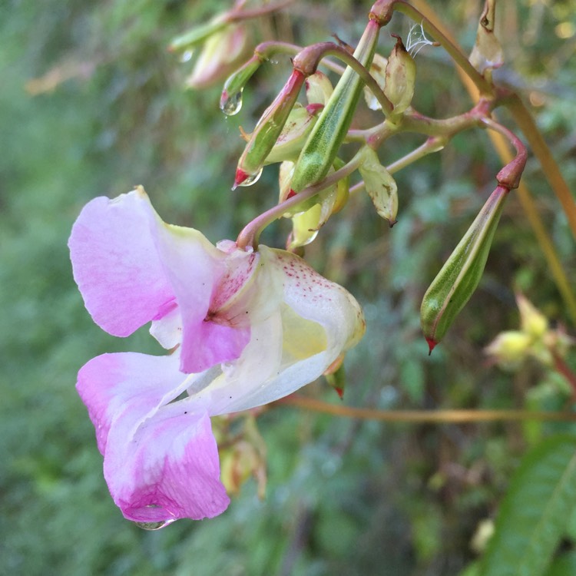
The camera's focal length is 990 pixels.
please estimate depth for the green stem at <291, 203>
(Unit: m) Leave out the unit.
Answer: 0.104
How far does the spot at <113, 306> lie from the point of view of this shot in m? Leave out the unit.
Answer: 0.111
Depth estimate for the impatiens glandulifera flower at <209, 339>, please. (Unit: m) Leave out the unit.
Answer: 0.107
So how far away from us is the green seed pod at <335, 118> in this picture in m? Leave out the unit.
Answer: 0.103
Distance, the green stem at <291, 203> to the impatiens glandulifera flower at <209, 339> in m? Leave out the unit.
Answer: 0.017
